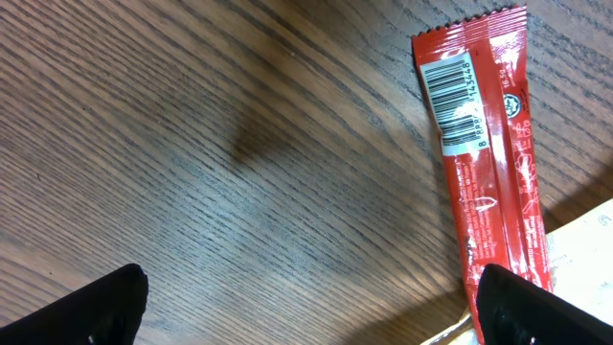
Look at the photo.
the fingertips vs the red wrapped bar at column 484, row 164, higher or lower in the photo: lower
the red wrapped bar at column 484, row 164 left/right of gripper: right
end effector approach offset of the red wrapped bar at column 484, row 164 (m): 0.032
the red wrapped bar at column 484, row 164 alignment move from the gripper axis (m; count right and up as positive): (0.065, 0.026)
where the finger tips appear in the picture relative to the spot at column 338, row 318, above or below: above
